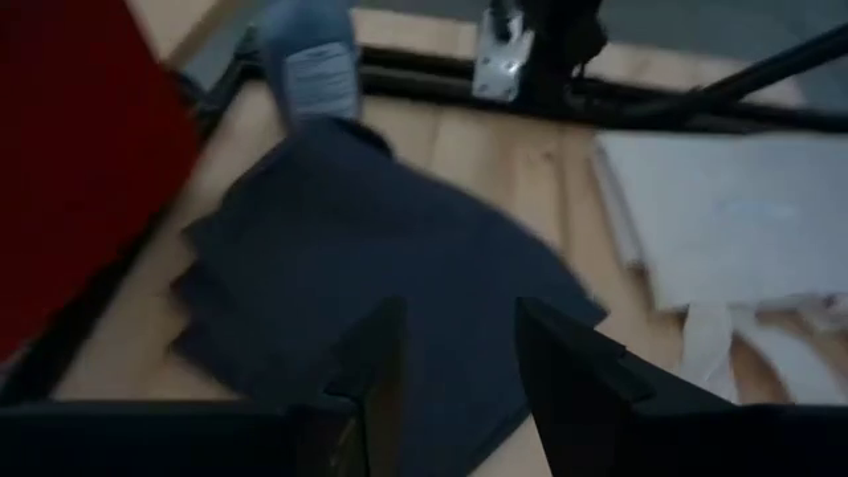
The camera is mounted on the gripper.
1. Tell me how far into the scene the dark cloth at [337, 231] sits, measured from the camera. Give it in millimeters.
359
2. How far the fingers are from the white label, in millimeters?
363
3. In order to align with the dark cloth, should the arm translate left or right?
left
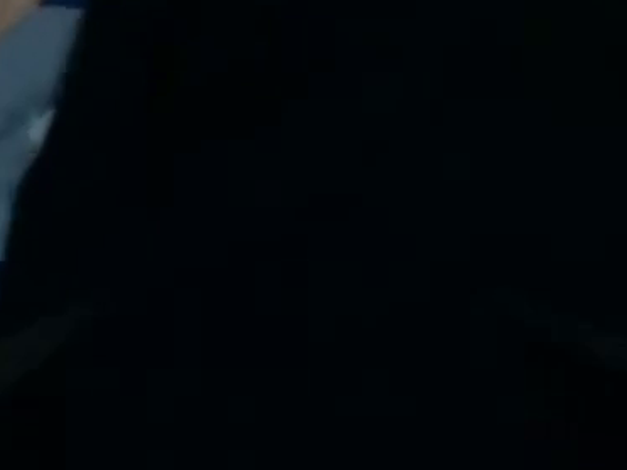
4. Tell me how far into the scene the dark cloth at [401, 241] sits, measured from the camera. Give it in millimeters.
181
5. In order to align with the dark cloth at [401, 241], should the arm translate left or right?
right
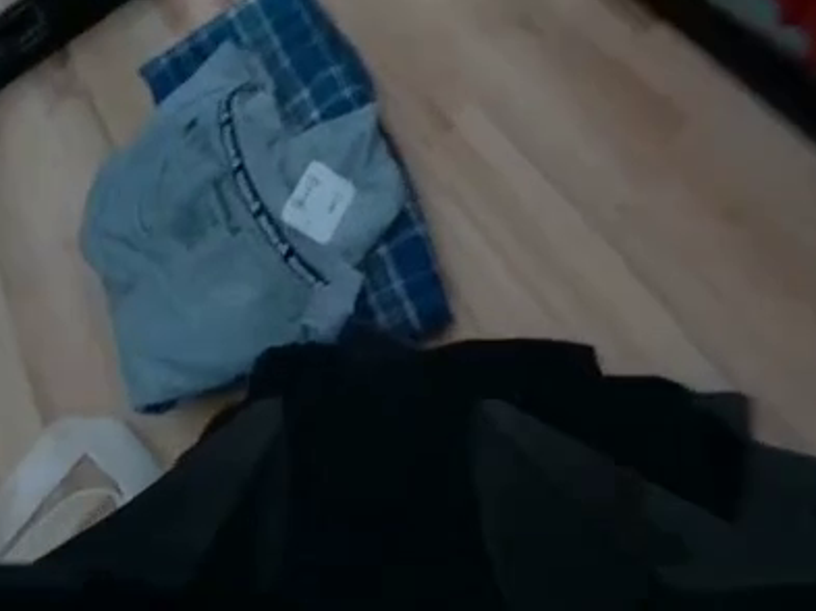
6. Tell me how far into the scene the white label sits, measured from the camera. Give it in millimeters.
434
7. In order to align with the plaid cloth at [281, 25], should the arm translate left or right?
left
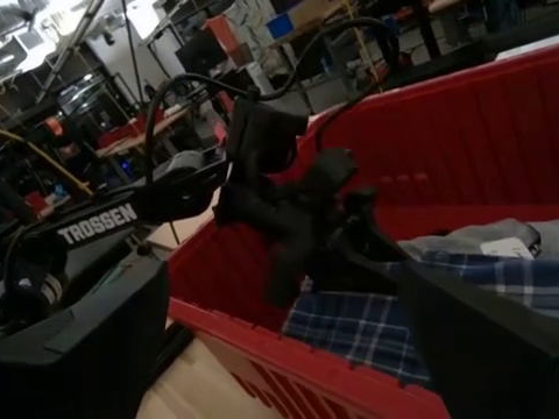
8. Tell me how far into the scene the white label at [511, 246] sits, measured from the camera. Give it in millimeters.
370
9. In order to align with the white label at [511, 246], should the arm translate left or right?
right
